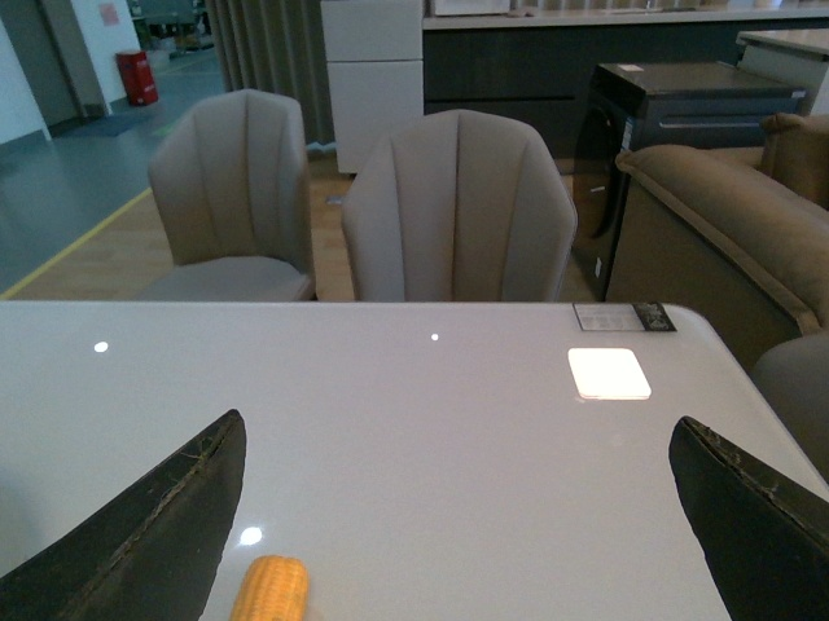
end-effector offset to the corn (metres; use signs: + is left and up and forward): [0.11, -0.29, 0.15]
